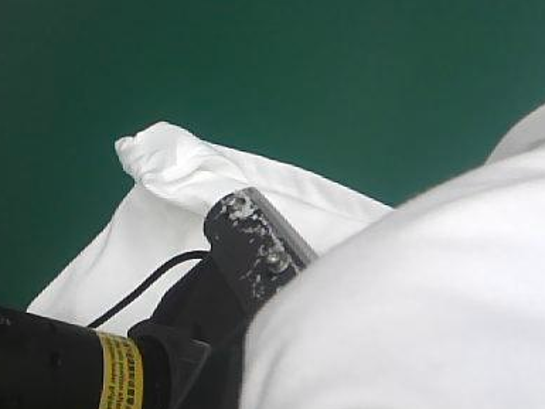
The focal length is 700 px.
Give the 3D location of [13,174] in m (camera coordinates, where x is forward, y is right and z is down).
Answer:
(0.547, -0.203, -0.023)

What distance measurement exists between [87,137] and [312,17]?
7.48 inches

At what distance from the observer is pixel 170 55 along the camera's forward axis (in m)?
0.52

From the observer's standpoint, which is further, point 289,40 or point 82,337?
point 289,40

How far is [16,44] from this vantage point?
2.004 feet

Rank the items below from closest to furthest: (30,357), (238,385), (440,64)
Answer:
(238,385), (30,357), (440,64)

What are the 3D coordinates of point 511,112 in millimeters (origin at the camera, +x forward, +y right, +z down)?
(383, 129, -50)

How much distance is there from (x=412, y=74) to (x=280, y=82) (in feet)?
0.29

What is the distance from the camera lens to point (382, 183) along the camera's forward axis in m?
0.40

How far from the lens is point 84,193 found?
504 mm

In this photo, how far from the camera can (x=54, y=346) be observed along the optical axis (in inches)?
10.82

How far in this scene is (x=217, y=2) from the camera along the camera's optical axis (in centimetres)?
51.9

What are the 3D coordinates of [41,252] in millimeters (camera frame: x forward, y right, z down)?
(499, -166, 35)

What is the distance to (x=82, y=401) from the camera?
0.27m

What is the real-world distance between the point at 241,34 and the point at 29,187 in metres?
0.20

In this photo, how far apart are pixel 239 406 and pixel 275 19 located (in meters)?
0.42

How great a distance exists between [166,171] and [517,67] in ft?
0.69

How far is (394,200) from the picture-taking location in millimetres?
390

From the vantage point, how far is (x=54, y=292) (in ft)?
1.52

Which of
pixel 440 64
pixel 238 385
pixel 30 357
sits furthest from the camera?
pixel 440 64

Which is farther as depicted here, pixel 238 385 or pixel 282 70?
pixel 282 70

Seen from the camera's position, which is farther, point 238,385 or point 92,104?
point 92,104

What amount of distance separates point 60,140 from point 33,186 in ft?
0.13
